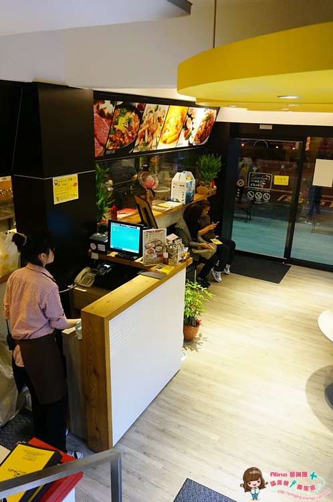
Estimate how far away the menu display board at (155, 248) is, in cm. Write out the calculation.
Opposite edges: (154, 228), (154, 264)
Actual span parallel to the image plane ≈ 29.6 cm
Apparent span = 264 - 228 = 36 px
Focal length ≈ 390 px
Depth = focal length × actual span / apparent span = 390 × 29.6 / 36 = 320.7 cm
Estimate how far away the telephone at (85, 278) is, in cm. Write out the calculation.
Opposite edges: (88, 267), (82, 287)
Actual span parallel to the image plane ≈ 18.5 cm
Apparent span = √((88 - 82)² + (287 - 267)²) = 21 px
Depth = focal length × actual span / apparent span = 390 × 18.5 / 21 = 343.6 cm
